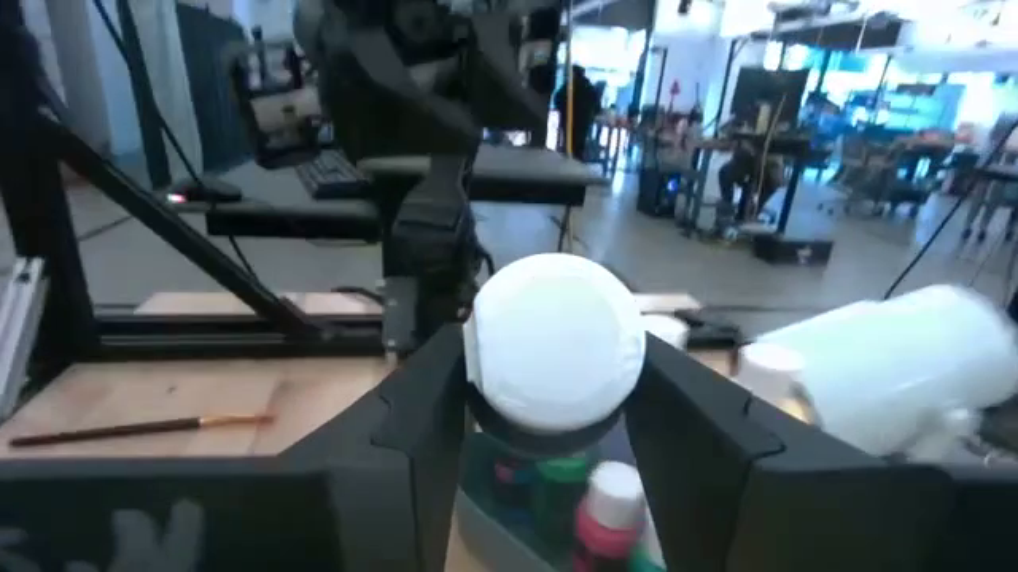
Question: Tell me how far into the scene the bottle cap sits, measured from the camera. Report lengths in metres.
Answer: 0.086 m

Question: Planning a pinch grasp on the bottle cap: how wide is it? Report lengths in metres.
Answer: 0.030 m

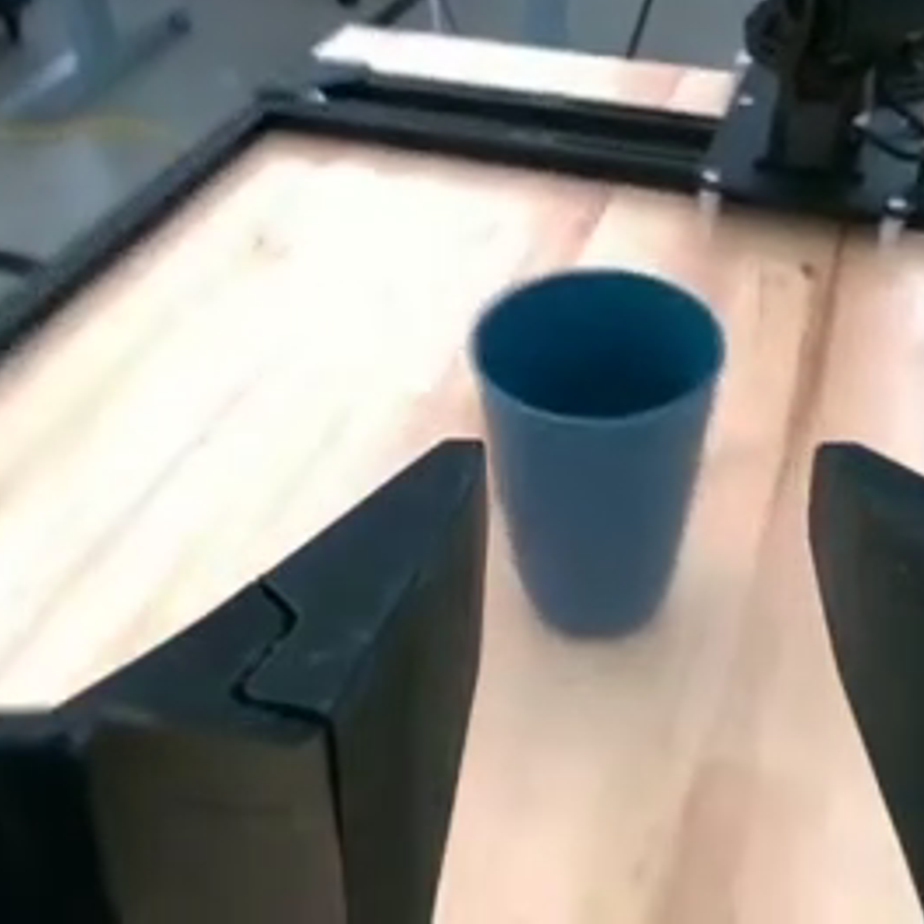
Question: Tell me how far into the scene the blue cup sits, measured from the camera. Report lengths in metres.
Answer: 0.361 m

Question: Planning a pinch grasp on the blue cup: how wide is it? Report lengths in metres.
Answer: 0.073 m

